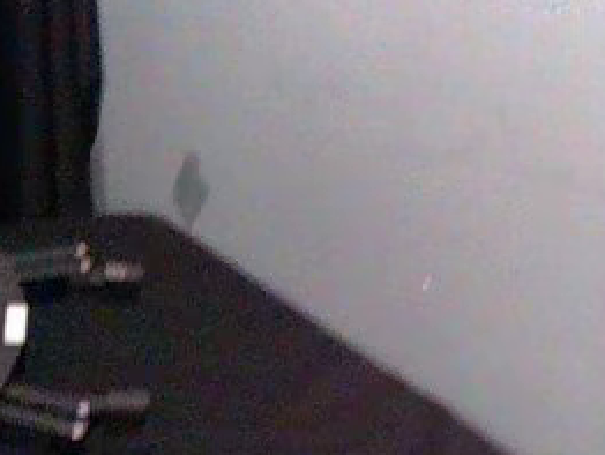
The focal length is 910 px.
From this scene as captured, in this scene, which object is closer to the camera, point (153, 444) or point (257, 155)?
point (153, 444)

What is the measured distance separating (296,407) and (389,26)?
0.259 metres

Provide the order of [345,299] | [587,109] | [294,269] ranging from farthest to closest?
1. [294,269]
2. [345,299]
3. [587,109]

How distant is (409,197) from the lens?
0.615 m

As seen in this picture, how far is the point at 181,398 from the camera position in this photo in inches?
24.28

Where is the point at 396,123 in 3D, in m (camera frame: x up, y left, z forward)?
(0.070, -0.064, 0.617)

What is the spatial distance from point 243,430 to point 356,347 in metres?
0.142

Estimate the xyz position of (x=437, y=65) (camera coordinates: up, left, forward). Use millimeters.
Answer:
(101, -85, 573)

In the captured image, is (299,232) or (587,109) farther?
(299,232)

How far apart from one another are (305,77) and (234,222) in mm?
182

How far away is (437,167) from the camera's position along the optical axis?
58.7 centimetres

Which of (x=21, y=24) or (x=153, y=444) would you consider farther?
(x=21, y=24)

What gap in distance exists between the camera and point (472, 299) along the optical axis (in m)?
0.579

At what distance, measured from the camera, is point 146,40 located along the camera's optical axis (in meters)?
0.911

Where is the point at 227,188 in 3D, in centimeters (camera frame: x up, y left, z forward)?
(3.4, 6.5, 82.4)

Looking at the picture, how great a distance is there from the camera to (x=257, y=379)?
0.636 m

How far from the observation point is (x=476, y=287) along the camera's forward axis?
57.5 centimetres

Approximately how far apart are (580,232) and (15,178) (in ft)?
2.310

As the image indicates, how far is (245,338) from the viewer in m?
0.690

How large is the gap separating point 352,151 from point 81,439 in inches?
13.59

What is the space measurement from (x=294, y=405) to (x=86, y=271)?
0.214 m

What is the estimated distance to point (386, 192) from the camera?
0.636 meters

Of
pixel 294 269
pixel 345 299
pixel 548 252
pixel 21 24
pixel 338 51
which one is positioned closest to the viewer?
pixel 548 252
